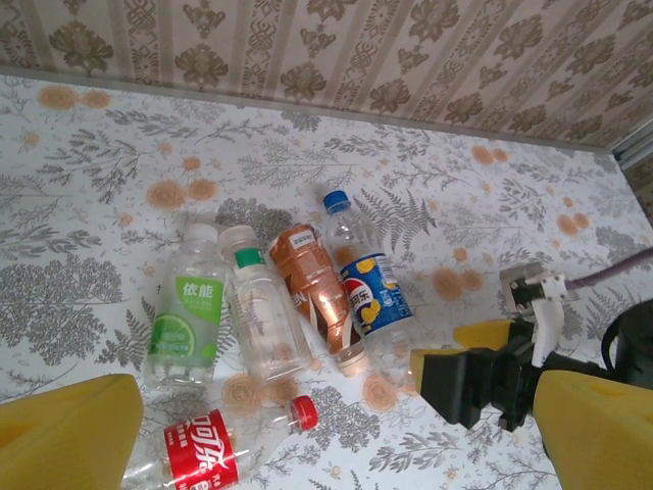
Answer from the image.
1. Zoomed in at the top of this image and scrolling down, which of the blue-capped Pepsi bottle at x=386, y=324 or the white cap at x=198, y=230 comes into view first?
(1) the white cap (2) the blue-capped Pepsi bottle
(1)
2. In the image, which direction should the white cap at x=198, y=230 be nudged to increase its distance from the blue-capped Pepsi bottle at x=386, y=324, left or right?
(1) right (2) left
(2)
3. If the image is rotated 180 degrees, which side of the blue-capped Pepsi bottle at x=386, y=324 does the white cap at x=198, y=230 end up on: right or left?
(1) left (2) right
(2)
